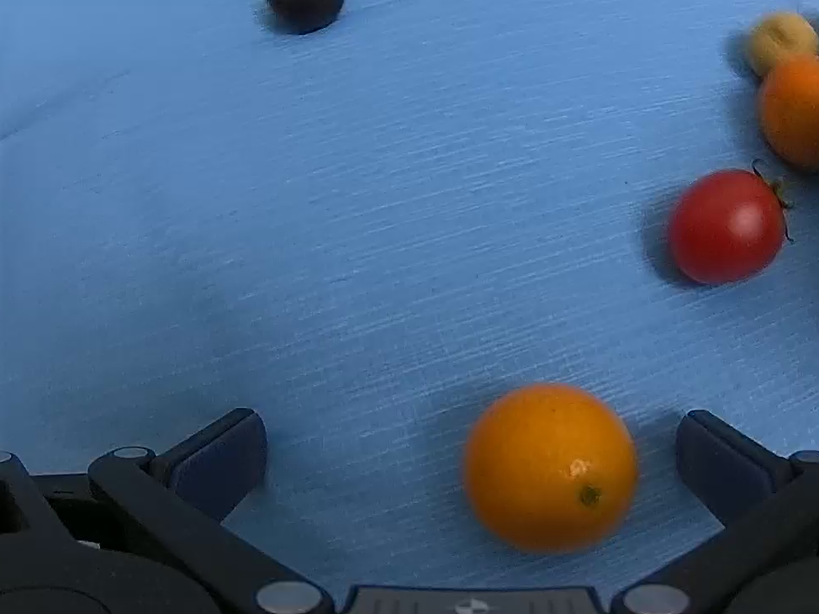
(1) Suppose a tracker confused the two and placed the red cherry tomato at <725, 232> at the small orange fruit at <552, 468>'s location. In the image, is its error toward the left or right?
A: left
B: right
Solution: A
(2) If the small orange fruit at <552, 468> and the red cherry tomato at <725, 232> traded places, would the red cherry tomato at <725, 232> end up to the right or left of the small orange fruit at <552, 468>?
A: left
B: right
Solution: A
